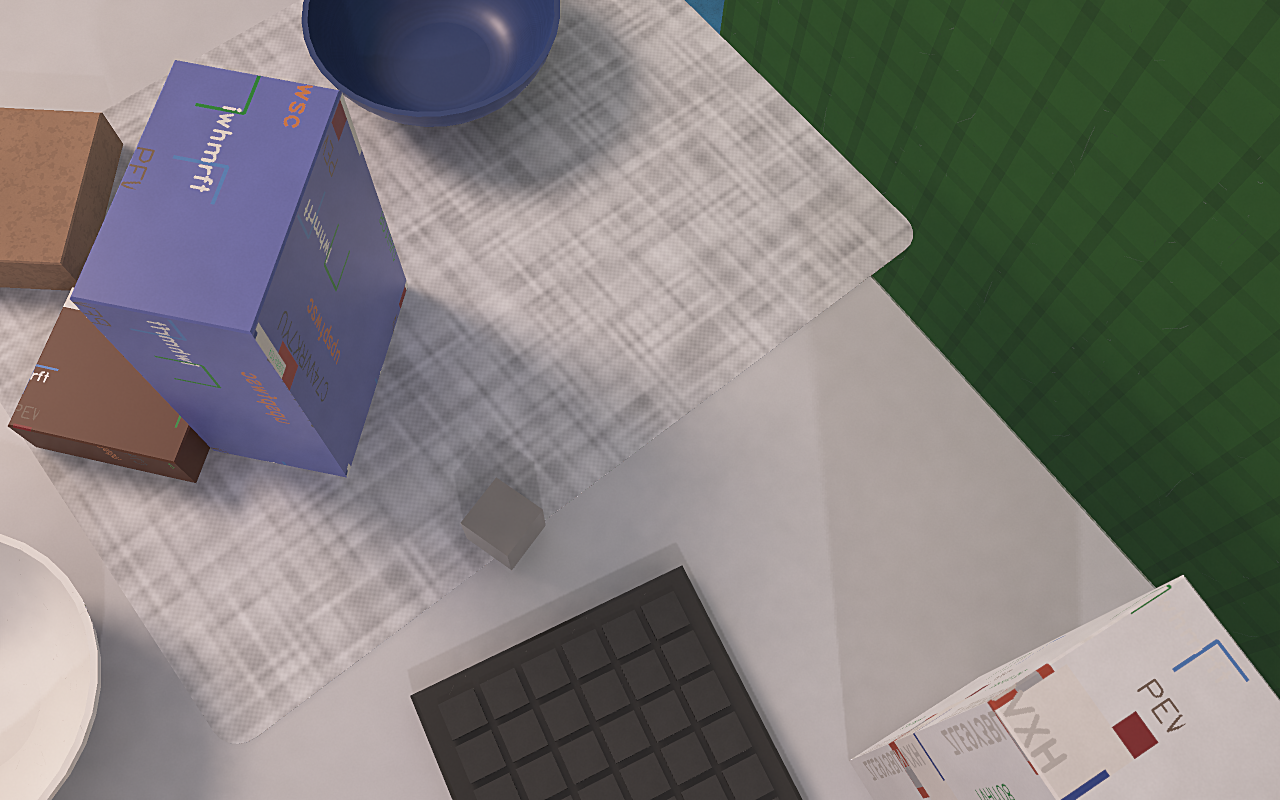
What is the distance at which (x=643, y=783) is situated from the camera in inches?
18.41

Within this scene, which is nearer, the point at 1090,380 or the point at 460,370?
the point at 460,370

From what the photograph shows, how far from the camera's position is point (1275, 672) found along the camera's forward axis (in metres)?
1.011

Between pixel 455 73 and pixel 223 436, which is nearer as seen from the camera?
pixel 223 436

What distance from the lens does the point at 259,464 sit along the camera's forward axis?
532mm

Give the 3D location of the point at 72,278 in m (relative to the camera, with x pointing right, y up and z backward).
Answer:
(-0.275, 0.059, -0.550)

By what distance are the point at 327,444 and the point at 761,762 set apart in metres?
0.228

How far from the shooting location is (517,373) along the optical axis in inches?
21.78

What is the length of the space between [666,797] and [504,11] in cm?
41.5

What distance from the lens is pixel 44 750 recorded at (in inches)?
18.78

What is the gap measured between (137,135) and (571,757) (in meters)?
0.393

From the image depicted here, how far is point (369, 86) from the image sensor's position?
1.974 ft

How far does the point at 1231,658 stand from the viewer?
1.036ft

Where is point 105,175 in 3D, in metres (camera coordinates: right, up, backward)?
(-0.271, 0.114, -0.577)

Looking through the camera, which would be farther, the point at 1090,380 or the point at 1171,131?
the point at 1090,380

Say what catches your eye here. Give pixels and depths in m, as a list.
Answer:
- bowl (430, 54): 0.619 m
- cube (503, 523): 0.498 m

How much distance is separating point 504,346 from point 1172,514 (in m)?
0.711

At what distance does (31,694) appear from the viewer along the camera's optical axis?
487 millimetres
